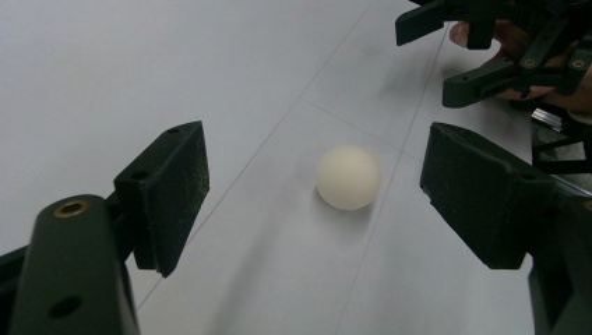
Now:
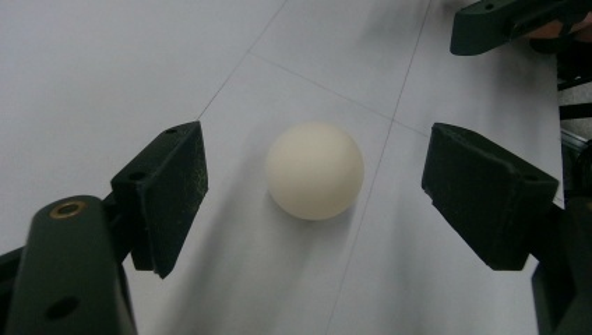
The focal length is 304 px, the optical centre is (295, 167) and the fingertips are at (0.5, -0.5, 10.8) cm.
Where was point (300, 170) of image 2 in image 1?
[341, 173]
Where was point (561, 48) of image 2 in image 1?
[533, 107]
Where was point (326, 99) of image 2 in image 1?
[353, 134]
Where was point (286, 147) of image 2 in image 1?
[331, 158]
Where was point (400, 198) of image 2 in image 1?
[406, 206]
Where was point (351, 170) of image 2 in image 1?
[373, 176]
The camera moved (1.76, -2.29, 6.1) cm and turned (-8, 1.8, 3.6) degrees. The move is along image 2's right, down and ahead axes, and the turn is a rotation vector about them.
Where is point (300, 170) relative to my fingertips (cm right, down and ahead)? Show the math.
Same point in image 1: (341, 173)
Lens distortion: small
Corrected for the turn = (341, 173) rotated by (8, -1.8, -3.6) degrees = (331, 128)
Shift in y = 128 − 170 = -42 px
Pixels from centre = 128 − 167 = -39 px
Depth = (focal length × move down − pixels from centre × move ahead) ÷ shift = (304 × (-2.29) − (-39) × 6.1) ÷ (-42) = (-696.16 − (-237.9)) ÷ (-42) = -458.26 ÷ (-42) = 10.9 cm
Right of the camera = (x − centre x) × depth ÷ focal length = (300 − 295) × 10.9 ÷ 304 = 0.2 cm
Down from the camera = (y − centre y) × depth ÷ focal length = (170 − 167) × 10.9 ÷ 304 = 0.1 cm
From the fingertips = (right, down, depth) − fingertips = (0.2, 0.1, 10.9) − (0.5, -0.5, 10.8) = (-0.3, 0.6, 0.1) cm
Between the fingers? yes
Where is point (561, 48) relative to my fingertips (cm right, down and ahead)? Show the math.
Same point in image 1: (533, 107)
Lens distortion: small
Corrected for the turn = (533, 107) rotated by (8, -1.8, -3.6) degrees = (522, 48)
Shift in x = 522 − 561 = -39 px
Pixels from centre = 522 − 295 = 227 px
Depth = (focal length × move right − pixels from centre × move ahead) ÷ shift = (304 × 1.76 − 227 × 6.1) ÷ (-39) = (535.04 − 1384.7) ÷ (-39) = -849.66 ÷ (-39) = 21.8 cm
Right of the camera ≈ 19.3 cm
Down from the camera ≈ -8.6 cm
From the fingertips = (right, down, depth) − fingertips = (19.3, -8.6, 21.8) − (0.5, -0.5, 10.8) = (18.8, -8.1, 11.0) cm
Between the fingers? no
